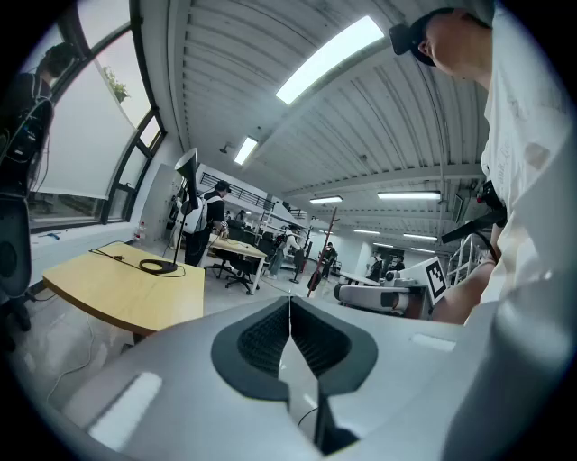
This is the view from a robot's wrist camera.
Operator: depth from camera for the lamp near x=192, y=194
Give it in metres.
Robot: 0.646 m
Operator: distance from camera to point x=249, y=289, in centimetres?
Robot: 233.7 cm
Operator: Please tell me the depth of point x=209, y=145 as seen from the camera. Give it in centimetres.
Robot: 307.8 cm
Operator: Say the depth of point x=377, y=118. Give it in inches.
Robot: 51.3 in
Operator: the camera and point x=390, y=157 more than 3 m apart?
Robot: Nope
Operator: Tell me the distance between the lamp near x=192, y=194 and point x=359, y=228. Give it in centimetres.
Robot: 565.3 cm
